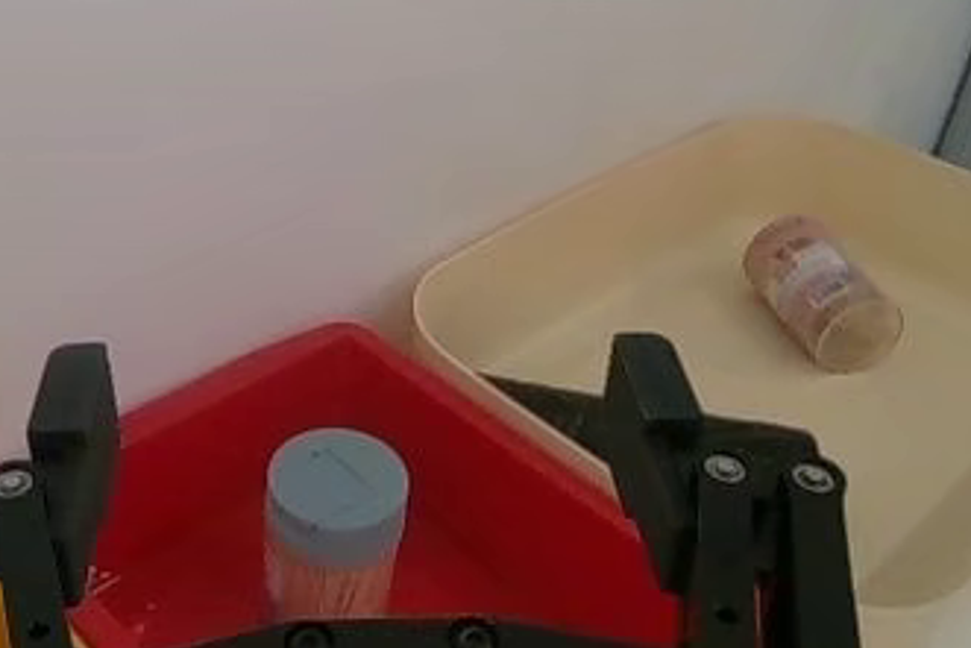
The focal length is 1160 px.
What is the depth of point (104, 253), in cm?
41.7
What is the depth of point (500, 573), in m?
0.488
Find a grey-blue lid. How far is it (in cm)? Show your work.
Location: (335, 479)
Edge pixels: (268, 498), (406, 498)
Apparent size = 406 - 268 = 138 px
True size ≈ 4.8 cm
Distance from the camera = focal length × true size / apparent size = 1160 × 4.8 / 138 = 40.3 cm
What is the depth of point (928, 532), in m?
0.559
